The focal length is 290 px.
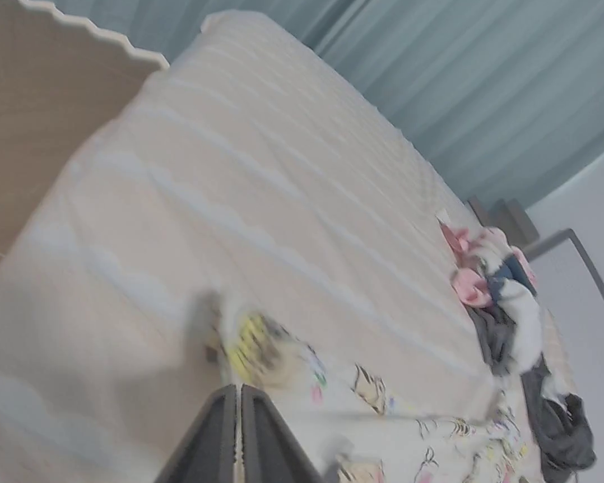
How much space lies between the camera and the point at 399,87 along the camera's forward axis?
1173 mm

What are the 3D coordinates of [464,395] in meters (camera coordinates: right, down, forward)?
(0.204, 0.183, 0.315)

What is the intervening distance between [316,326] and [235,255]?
0.077 meters

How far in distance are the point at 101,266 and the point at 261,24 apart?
0.786 metres

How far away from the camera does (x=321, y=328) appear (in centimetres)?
20.5

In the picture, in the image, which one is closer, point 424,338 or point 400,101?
point 424,338

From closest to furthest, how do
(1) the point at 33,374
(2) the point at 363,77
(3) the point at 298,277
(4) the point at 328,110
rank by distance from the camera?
(1) the point at 33,374, (3) the point at 298,277, (4) the point at 328,110, (2) the point at 363,77

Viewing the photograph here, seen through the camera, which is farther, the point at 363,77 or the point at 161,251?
the point at 363,77

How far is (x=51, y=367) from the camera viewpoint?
81 mm

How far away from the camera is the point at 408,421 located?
17.9 centimetres

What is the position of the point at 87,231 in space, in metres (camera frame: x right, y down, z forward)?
(-0.110, -0.005, 0.124)

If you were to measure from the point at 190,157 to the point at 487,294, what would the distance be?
54.4cm

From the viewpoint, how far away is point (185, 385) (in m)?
0.116

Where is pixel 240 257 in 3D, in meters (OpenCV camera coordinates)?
(-0.040, 0.010, 0.186)

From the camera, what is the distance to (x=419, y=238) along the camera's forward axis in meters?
0.480

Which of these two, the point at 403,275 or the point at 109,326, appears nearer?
the point at 109,326

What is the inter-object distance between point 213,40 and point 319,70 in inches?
14.93

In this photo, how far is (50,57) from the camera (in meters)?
0.616

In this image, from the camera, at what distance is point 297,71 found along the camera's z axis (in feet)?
1.811

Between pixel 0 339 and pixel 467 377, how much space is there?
46.1cm

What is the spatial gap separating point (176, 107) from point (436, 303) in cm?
39.1

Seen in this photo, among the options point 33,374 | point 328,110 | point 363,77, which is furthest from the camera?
point 363,77

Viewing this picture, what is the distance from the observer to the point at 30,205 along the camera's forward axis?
0.422 meters
